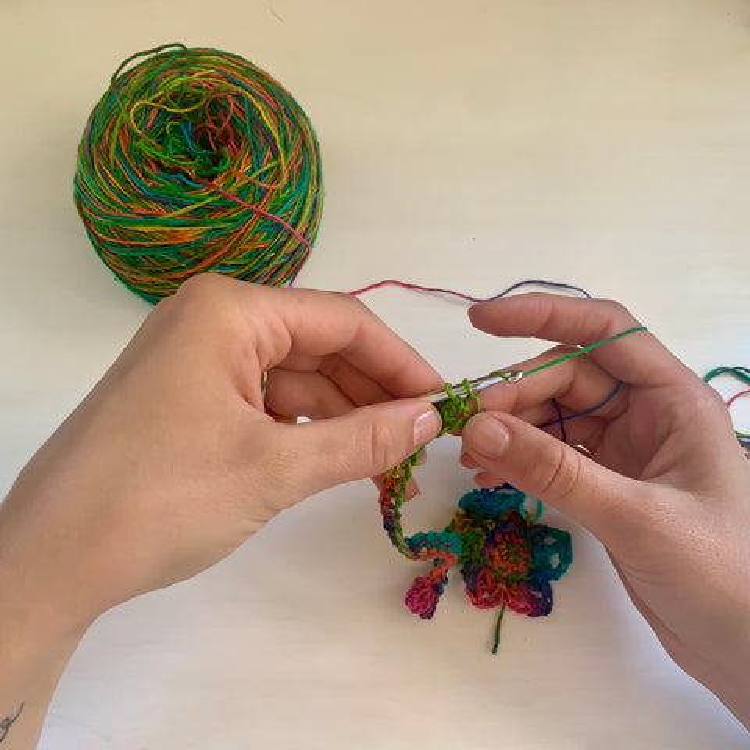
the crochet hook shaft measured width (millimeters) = 5
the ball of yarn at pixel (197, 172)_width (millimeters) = 98
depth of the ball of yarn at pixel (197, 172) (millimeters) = 353
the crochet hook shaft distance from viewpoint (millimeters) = 327
